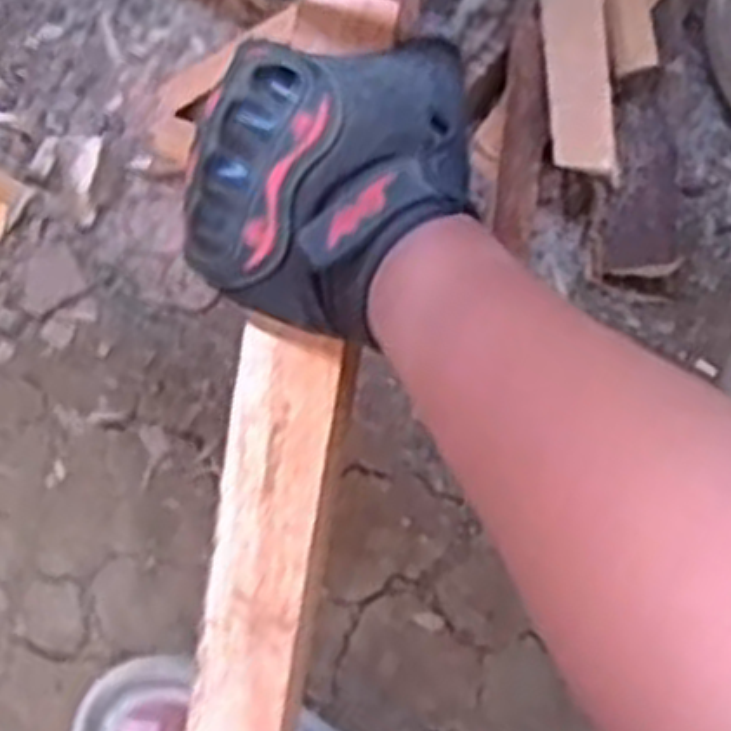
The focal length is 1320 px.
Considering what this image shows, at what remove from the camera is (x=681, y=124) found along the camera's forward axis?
0.782 metres

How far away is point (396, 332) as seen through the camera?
44.0 centimetres

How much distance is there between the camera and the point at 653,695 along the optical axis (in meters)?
0.301

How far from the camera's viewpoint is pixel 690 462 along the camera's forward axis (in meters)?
0.338

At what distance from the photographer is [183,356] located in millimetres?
774

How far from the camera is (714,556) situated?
314 millimetres

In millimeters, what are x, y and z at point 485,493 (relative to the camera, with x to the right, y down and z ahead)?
(35, 37, 386)

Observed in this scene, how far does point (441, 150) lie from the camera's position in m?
0.483

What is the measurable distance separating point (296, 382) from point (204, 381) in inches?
9.96

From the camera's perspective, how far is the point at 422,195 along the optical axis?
1.526 feet

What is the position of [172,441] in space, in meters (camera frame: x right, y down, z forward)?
(-0.110, 0.044, 0.765)

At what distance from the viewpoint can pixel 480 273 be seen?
435 millimetres

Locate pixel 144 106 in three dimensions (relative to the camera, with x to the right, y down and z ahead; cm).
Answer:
(-13.3, -15.7, 80.7)

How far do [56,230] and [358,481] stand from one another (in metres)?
0.236

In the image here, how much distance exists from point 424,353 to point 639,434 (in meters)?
0.093

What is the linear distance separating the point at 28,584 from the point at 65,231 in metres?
0.206
